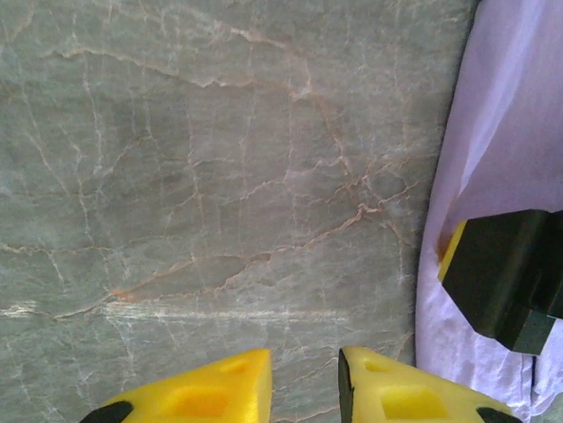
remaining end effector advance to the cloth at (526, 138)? 161 mm
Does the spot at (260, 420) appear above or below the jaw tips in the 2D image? Below
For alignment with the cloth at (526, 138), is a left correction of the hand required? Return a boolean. False
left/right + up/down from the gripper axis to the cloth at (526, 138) Right: 135 mm / up: 23 mm
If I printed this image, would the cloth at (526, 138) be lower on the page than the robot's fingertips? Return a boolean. False
